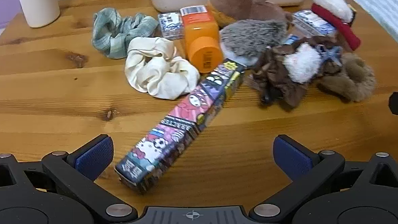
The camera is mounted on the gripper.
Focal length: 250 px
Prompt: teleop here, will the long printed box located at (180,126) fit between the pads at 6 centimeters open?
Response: Yes.

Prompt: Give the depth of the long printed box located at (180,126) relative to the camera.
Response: 20 centimeters.

